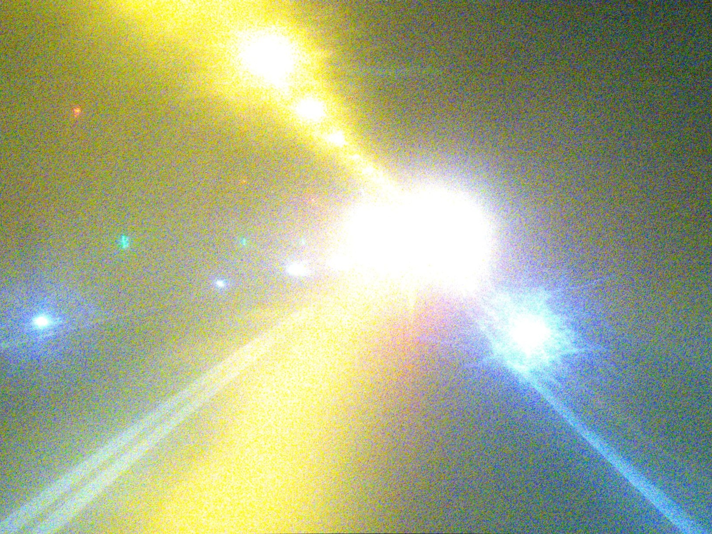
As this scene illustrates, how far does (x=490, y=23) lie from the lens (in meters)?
24.9

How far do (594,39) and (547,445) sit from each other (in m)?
12.0

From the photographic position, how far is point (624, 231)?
2308 cm

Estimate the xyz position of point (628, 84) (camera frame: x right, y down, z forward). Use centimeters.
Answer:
(376, -251, 2102)

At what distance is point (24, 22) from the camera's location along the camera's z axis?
2484cm

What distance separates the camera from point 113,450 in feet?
35.6

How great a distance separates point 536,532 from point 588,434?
14.8 ft

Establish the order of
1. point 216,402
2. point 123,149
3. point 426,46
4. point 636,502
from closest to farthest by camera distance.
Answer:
point 636,502, point 216,402, point 426,46, point 123,149

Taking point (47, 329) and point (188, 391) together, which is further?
point (47, 329)

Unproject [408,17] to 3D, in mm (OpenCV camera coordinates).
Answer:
(843, -3955, 24315)

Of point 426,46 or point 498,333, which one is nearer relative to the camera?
point 498,333

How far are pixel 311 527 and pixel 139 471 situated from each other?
7.69ft

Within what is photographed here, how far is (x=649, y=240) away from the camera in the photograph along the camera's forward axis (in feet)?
67.6

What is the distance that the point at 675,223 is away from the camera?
61.1 feet

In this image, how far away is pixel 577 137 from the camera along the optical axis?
2879 centimetres

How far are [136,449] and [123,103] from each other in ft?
79.1

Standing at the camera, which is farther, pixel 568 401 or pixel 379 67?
pixel 379 67

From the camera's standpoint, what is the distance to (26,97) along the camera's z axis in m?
27.2

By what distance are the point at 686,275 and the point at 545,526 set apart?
33.0 ft

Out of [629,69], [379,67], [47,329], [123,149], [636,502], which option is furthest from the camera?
[123,149]

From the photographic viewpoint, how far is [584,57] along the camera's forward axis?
23.9 m

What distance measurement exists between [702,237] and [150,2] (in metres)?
9.72

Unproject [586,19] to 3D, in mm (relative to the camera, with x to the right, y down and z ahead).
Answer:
(3323, -3549, 21959)
